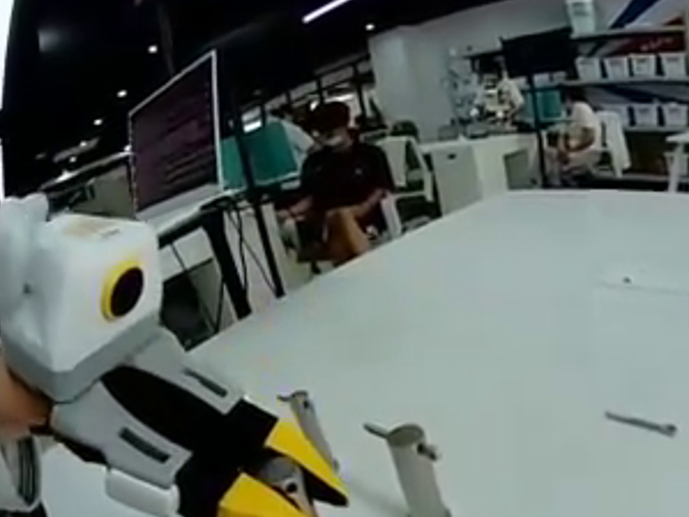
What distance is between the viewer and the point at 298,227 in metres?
2.62

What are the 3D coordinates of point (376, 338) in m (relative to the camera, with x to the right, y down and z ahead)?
(0.034, 0.085, 0.516)

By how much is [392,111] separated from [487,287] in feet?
19.69

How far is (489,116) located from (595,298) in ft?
14.47

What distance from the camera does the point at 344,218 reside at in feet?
7.54

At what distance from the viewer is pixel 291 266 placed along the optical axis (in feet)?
8.27

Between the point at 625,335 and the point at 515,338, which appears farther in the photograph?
the point at 515,338

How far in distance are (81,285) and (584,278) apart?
0.53m

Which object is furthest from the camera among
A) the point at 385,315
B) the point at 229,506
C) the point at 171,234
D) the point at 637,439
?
the point at 171,234

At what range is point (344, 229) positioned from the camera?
7.497 ft

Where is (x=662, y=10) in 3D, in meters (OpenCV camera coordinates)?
(3.116, -2.943, 3.985)

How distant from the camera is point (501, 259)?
67.4 centimetres

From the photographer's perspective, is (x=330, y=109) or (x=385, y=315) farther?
(x=330, y=109)

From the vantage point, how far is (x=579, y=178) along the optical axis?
407.2 cm

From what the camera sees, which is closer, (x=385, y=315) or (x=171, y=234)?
(x=385, y=315)

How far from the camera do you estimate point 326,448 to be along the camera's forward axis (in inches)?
12.33

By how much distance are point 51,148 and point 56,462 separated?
245.14 inches

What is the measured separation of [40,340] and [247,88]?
1.97m

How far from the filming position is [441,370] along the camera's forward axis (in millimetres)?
410

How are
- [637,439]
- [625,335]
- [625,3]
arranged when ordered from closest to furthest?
1. [637,439]
2. [625,335]
3. [625,3]

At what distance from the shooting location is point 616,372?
13.01 inches

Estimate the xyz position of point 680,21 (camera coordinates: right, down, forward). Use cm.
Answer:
(325.0, -278.3, 385.2)

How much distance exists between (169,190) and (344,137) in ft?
6.08
